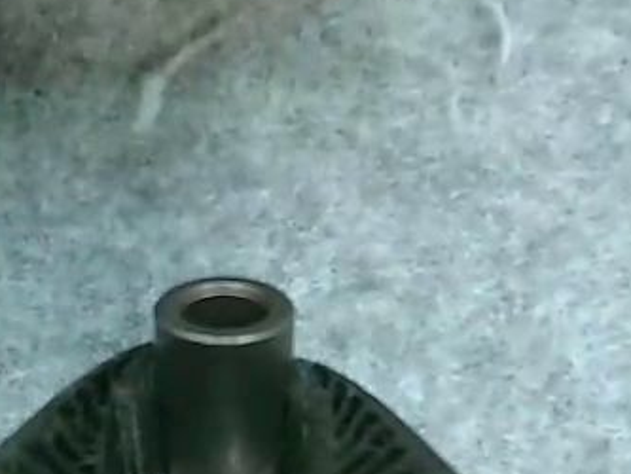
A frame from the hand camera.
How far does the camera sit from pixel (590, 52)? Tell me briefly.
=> Looks like 6.0 in.
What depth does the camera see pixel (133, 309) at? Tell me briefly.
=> 6.1 in or so.
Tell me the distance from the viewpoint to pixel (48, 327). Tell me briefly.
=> 6.1 in.
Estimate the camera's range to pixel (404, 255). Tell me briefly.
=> Maybe 6.0 in.
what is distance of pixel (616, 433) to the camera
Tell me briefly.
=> 6.0 in from the camera.
